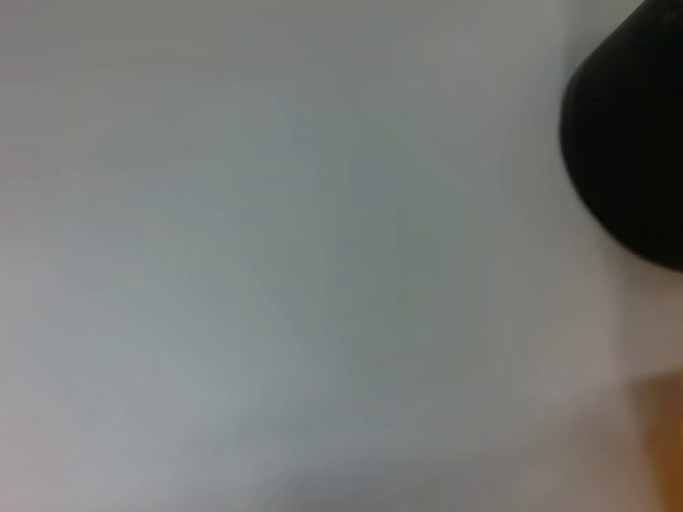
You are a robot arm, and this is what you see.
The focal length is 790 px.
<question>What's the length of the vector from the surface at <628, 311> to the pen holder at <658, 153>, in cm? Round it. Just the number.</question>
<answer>5</answer>
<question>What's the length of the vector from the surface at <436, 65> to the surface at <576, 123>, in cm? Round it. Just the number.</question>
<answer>4</answer>
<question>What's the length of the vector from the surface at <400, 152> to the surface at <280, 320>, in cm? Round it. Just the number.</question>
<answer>6</answer>
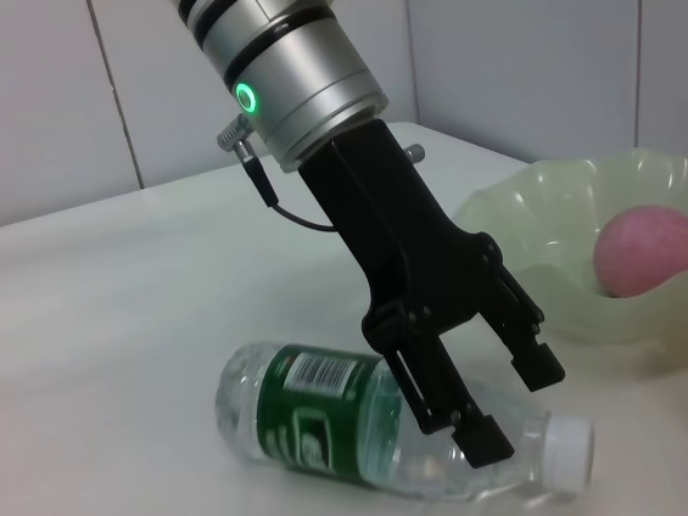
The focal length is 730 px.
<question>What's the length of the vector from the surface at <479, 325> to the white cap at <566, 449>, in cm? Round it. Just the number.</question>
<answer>16</answer>
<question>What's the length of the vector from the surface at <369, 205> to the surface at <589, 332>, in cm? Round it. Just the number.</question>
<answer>21</answer>
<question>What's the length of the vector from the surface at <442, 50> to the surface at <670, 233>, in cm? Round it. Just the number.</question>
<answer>48</answer>
